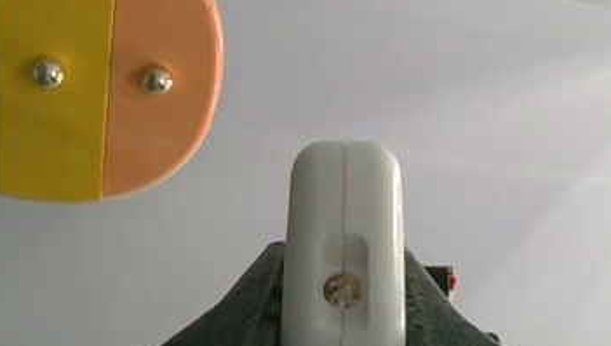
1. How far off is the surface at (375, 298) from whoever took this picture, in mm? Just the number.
105
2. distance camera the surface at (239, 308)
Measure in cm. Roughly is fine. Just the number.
11
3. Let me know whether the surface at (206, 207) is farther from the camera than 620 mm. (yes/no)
yes
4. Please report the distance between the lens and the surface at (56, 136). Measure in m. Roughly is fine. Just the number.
0.56
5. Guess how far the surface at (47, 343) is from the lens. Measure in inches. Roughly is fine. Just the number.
31
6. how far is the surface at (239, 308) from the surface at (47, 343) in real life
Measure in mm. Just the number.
746
